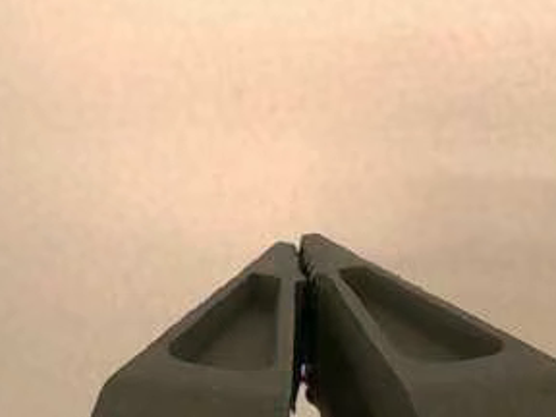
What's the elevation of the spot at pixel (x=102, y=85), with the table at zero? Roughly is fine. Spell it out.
zero millimetres
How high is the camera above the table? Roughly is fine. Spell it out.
three hundred eight millimetres
